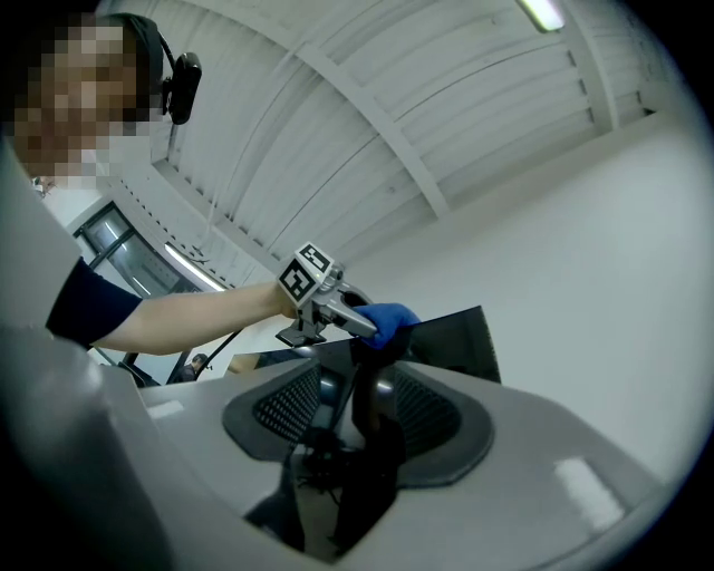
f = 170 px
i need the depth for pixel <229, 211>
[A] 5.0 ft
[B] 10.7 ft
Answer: [A] 5.0 ft
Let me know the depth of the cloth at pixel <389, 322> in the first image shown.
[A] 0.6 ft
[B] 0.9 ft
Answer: [B] 0.9 ft
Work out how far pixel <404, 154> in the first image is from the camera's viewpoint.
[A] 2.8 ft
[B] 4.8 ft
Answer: [A] 2.8 ft
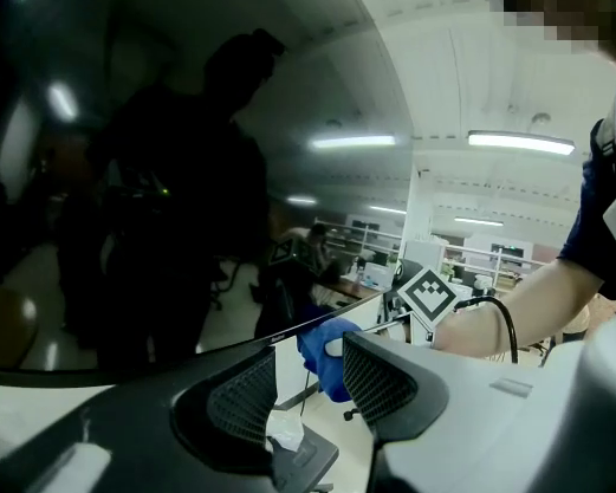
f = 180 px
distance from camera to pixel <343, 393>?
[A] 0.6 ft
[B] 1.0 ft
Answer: [A] 0.6 ft
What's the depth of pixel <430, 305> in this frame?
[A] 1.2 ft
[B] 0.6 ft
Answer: [B] 0.6 ft
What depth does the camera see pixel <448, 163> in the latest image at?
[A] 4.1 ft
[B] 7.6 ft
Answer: [B] 7.6 ft
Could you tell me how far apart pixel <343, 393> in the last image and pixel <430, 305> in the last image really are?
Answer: 0.5 ft
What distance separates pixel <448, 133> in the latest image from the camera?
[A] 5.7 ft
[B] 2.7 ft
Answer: [A] 5.7 ft
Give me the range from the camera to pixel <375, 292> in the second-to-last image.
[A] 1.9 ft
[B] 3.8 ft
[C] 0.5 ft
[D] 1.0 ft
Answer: [B] 3.8 ft
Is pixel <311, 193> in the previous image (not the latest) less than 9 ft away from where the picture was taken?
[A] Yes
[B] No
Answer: [A] Yes
